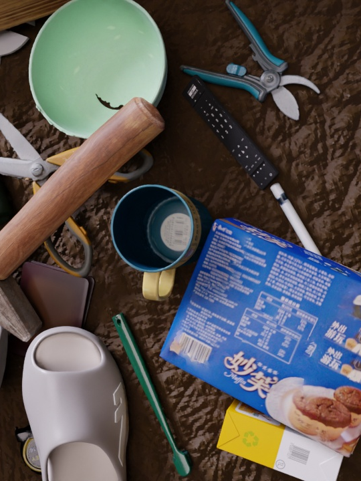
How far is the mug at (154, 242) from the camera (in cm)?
62.8
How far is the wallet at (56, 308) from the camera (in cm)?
71.6
